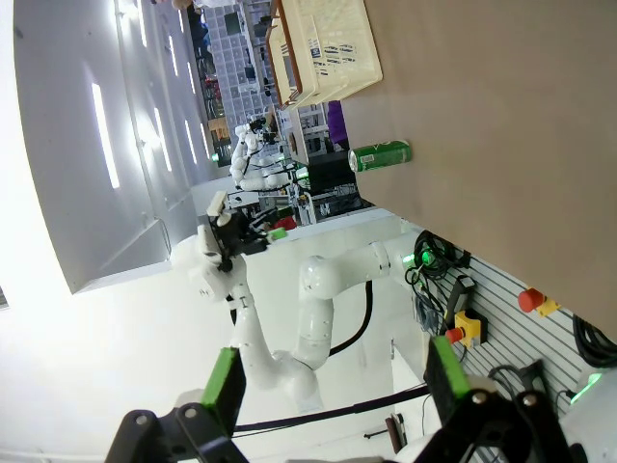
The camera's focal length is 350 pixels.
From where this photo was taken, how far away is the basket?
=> 0.699 m
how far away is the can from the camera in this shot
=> 0.709 m
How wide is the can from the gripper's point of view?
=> 0.052 m
